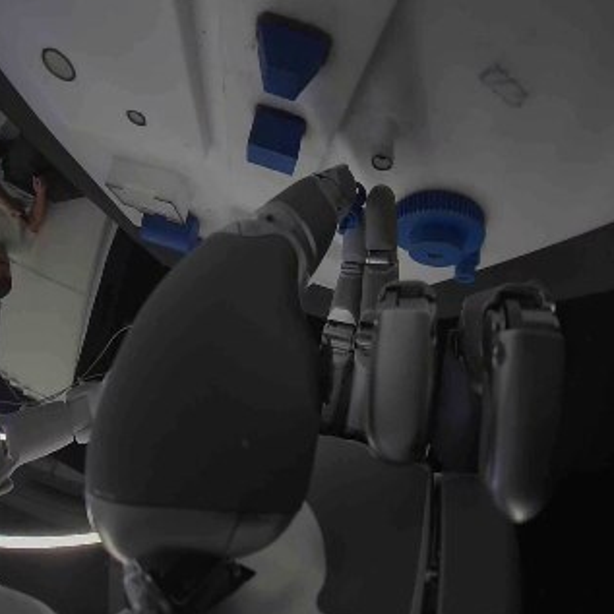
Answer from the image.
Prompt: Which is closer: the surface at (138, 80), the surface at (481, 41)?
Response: the surface at (481, 41)

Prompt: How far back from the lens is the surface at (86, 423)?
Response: roughly 461 millimeters

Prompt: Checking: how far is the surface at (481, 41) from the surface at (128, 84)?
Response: roughly 148 millimeters

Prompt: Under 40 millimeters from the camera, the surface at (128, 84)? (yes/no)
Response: no

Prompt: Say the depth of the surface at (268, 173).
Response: roughly 144 millimeters

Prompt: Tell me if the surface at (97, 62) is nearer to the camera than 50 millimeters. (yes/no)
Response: no

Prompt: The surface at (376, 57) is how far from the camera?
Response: roughly 76 millimeters

